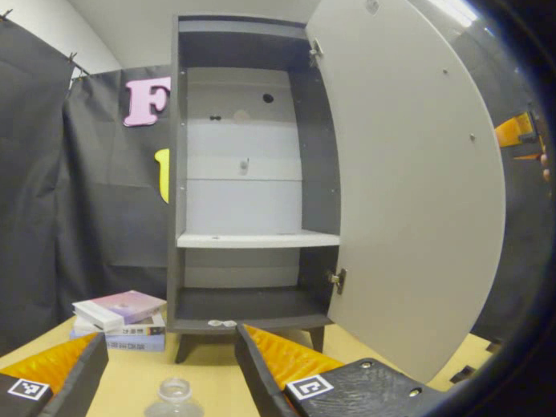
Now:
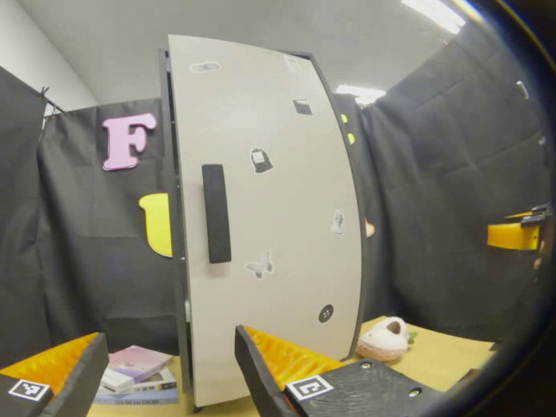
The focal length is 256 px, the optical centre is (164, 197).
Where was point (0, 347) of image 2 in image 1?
[8, 285]
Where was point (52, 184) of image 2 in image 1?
[75, 137]
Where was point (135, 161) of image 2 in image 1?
[154, 118]
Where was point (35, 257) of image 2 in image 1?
[52, 202]
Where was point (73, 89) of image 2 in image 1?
[99, 55]
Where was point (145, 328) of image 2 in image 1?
[147, 276]
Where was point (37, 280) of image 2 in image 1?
[52, 225]
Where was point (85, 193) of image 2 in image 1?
[105, 146]
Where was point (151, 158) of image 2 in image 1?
[170, 116]
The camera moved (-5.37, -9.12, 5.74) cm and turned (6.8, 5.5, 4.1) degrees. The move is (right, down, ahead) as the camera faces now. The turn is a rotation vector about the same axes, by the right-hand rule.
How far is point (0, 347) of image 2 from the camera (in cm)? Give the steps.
Match in image 1: (8, 285)
Lens distortion: too large to triangulate
Depth: about 62.0 cm
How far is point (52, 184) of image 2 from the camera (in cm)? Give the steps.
Match in image 1: (75, 137)
Lens distortion: too large to triangulate
Depth: about 109.0 cm
